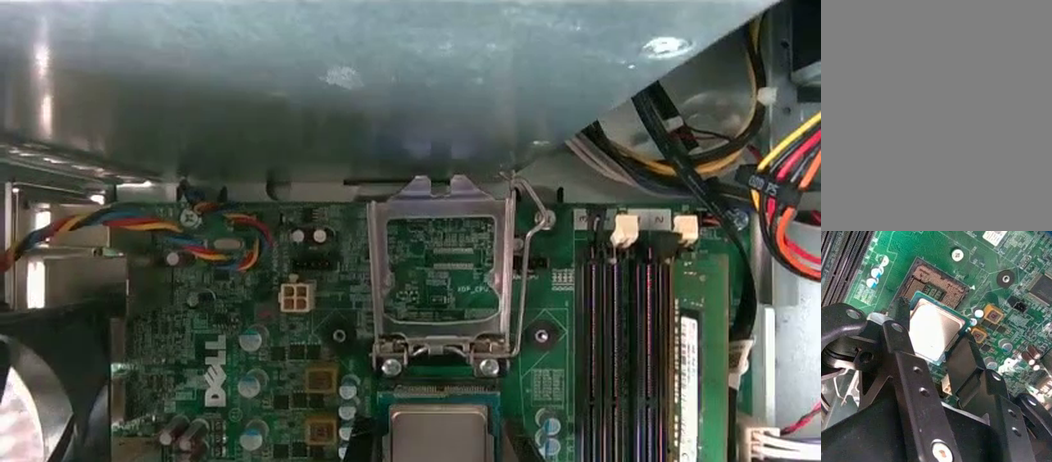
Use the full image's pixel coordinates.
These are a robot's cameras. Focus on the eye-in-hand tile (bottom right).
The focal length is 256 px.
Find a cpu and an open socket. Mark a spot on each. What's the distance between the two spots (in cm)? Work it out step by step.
Cpu: pixel (932, 328), depth: about 15.0 cm
Open socket: pixel (933, 279), depth: about 16.8 cm
Difference in the image plane: about 3.4 cm
Depth difference = 16.8 - 15.0 = 1.8 cm
Total distance = sqrt(difference in the image plane^2 + depth difference^2) = sqrt(3.4^2 + 1.8^2) = 3.8 cm
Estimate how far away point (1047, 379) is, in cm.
20.6
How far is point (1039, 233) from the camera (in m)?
0.155
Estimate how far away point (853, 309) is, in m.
0.108
